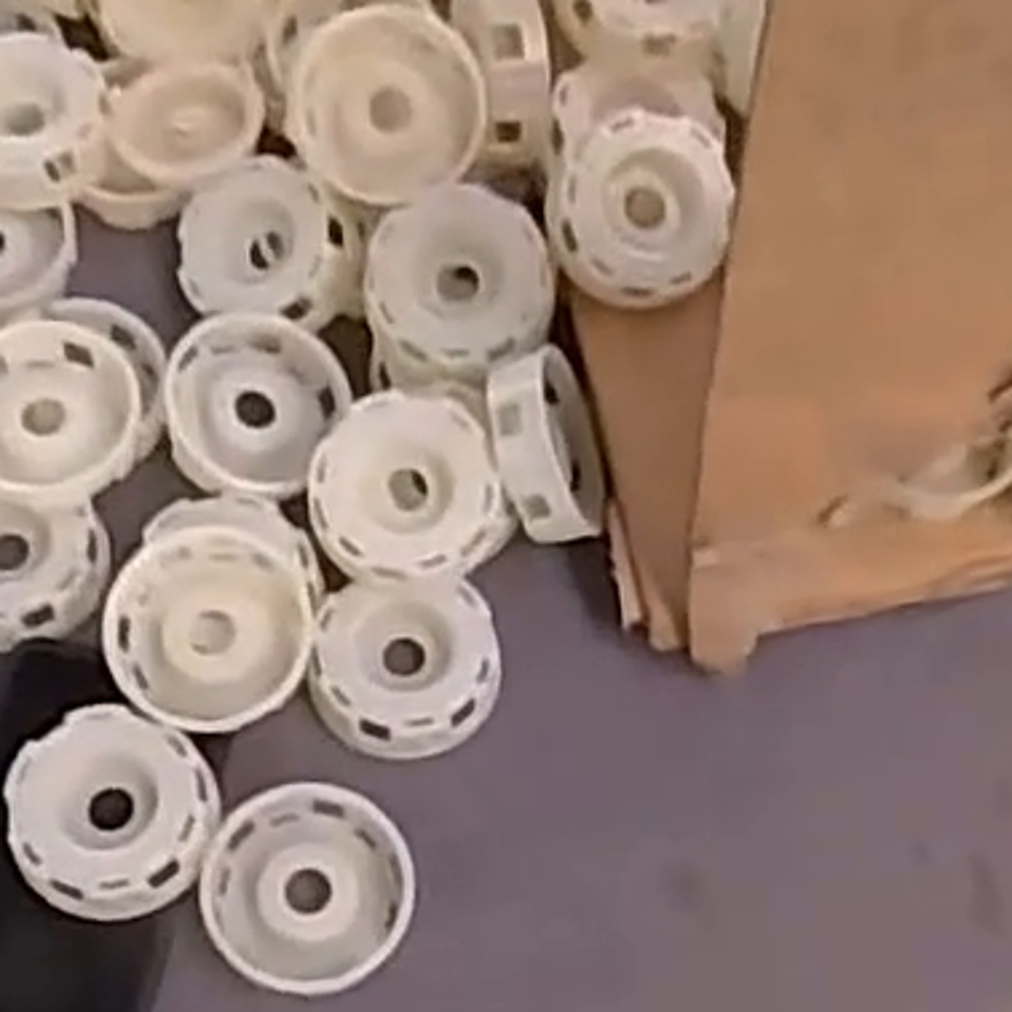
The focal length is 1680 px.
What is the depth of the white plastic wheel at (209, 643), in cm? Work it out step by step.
Edge pixels: (100, 627), (316, 627)
Physical span: about 6.7 cm
Apparent span = 316 - 100 = 216 px
Depth = focal length * physical span / apparent span = 1680 * 6.7 / 216 = 52.1 cm
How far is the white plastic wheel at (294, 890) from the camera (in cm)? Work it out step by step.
Edge pixels: (197, 890), (416, 890)
Physical span: about 6.6 cm
Apparent span = 416 - 197 = 219 px
Depth = focal length * physical span / apparent span = 1680 * 6.6 / 219 = 50.6 cm
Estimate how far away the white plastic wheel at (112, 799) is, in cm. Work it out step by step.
Edge pixels: (112, 703), (112, 922)
Physical span: about 6.6 cm
Apparent span = 922 - 703 = 219 px
Depth = focal length * physical span / apparent span = 1680 * 6.6 / 219 = 50.6 cm
